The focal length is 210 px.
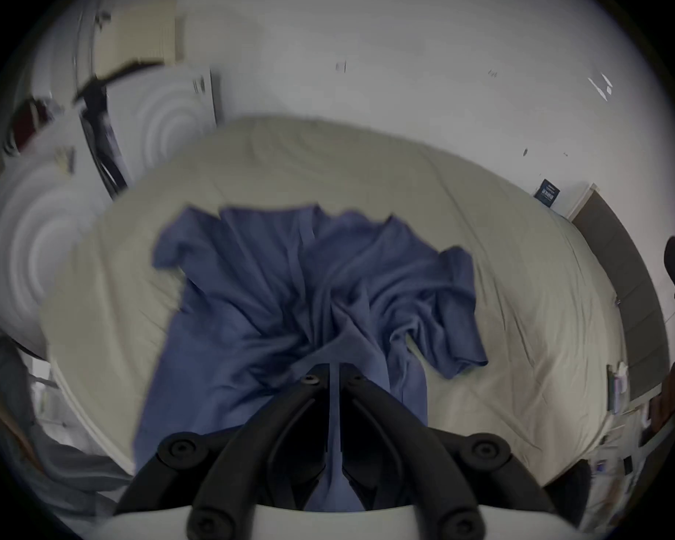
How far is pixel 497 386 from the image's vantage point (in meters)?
0.17

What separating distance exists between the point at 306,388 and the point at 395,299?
142 millimetres

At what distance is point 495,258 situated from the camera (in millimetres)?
293

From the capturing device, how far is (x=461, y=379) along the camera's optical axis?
0.17 meters

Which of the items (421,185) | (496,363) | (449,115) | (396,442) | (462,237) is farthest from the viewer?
(449,115)

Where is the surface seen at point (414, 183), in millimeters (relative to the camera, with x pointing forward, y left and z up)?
(348, -143, 160)

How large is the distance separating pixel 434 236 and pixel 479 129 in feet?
2.93

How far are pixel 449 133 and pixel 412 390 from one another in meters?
1.05

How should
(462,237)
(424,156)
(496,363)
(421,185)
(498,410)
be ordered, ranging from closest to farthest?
(498,410) < (496,363) < (462,237) < (421,185) < (424,156)

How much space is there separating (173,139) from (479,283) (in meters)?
0.75

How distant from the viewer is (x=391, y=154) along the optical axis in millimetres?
400

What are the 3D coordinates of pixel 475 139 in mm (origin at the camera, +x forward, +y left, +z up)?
(724, -652, 623)

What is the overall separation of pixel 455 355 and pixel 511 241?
0.33 m

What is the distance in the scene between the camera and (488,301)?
0.783ft

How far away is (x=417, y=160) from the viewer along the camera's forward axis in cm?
41.7

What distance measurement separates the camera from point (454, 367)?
17.6 cm

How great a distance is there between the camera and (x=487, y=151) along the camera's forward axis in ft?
2.43

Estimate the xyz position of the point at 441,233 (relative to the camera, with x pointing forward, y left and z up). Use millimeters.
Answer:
(286, -156, 56)

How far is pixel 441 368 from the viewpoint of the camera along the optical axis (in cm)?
17.6

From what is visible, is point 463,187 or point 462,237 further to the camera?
point 463,187

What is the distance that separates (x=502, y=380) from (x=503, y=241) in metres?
0.28

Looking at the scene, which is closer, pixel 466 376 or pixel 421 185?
pixel 466 376

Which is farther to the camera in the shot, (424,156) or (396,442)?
(424,156)
